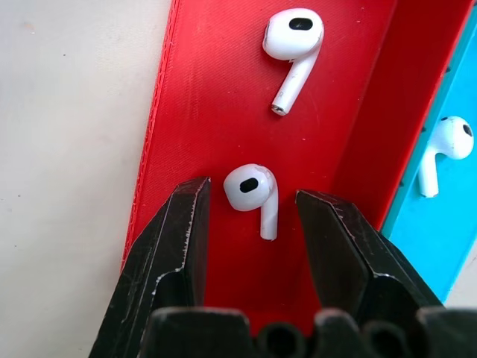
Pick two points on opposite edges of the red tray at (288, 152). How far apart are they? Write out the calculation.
True span ~ 7.6 cm
Endpoints: (148, 125), (401, 174)
Apparent span = sqrt((401 - 148)**2 + (174 - 125)**2) = 258 px
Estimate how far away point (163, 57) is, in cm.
9.3
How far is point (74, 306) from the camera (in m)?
0.108
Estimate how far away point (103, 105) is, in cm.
9.3
